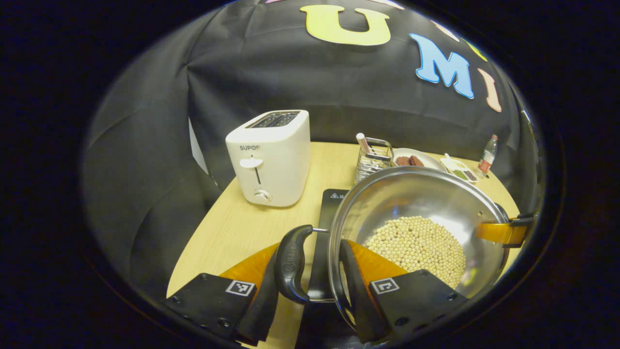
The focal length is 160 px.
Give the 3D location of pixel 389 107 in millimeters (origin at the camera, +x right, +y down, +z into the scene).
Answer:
(289, -289, 459)

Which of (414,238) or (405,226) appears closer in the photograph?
(414,238)

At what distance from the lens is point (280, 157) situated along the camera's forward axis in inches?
10.00

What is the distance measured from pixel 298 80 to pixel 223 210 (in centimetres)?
51.1

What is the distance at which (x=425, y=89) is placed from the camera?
0.370 metres

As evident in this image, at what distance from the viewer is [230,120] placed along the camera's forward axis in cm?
54.2

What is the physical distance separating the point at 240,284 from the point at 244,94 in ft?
2.049

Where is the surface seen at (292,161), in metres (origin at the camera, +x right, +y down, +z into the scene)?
(-0.032, -0.032, 0.275)

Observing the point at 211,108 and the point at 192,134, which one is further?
the point at 192,134

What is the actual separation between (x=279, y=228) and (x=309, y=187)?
0.473ft

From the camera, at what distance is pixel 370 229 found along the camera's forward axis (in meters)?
0.200

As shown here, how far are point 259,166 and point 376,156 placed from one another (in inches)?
9.55

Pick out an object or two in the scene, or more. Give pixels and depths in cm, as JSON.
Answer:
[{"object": "pot", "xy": [426, 203], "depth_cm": 21.2}, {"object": "toaster", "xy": [271, 157], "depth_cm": 24.9}, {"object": "black cooktop", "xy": [334, 203], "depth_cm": 27.4}]

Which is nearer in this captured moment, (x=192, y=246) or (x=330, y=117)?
(x=192, y=246)

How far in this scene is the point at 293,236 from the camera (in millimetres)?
125

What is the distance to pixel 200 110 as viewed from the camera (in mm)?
493

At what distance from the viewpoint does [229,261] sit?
22.3 cm

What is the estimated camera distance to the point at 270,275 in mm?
82
